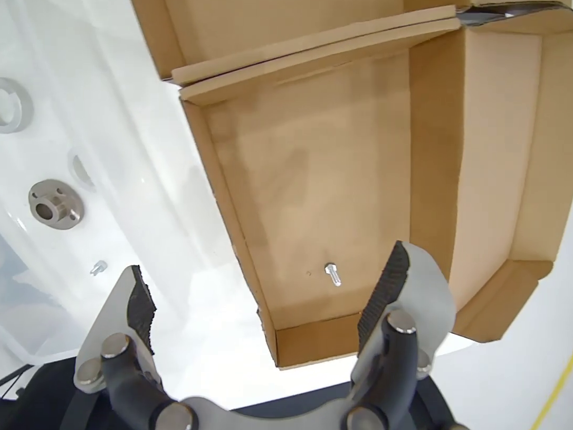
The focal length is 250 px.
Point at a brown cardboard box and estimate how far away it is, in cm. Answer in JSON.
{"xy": [338, 143], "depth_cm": 25.8}
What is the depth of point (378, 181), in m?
0.280
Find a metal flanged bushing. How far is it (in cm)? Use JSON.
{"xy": [54, 201], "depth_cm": 25.2}
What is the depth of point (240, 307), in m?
0.362
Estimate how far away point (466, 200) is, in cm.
23.4
